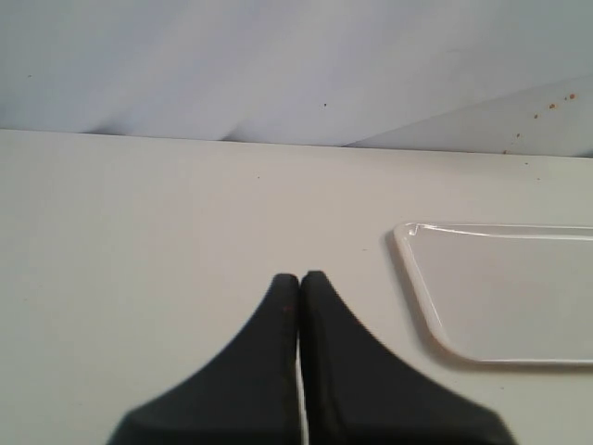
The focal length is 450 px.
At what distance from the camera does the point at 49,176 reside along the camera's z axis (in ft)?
1.889

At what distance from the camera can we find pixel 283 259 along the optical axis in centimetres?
44.9

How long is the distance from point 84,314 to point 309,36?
44.4cm

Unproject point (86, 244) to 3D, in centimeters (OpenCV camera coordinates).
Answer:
(-20.6, 4.2, 45.6)

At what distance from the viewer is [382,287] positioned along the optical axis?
0.420 m

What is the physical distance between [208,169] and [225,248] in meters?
0.186

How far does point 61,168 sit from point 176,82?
0.632 feet

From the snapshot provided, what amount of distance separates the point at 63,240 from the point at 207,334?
0.200m

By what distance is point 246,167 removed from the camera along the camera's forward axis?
626 mm

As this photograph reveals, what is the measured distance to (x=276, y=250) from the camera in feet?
1.511

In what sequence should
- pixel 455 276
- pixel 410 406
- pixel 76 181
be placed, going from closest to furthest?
pixel 410 406, pixel 455 276, pixel 76 181

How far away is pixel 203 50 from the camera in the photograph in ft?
2.062

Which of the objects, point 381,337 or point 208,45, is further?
point 208,45

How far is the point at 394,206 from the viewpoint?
0.556 meters

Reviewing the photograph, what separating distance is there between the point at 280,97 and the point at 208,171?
160 mm

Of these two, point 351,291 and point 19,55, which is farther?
point 19,55

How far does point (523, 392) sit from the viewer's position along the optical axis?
328 millimetres

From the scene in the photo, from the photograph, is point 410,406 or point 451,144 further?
point 451,144

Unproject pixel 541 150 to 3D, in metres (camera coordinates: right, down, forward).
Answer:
(0.390, -0.081, 0.727)

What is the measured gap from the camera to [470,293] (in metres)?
0.418

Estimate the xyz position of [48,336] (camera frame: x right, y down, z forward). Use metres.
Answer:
(-0.189, 0.103, 0.354)

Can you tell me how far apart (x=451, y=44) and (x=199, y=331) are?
0.508 metres

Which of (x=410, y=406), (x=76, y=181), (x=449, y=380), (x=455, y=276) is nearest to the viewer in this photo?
(x=410, y=406)
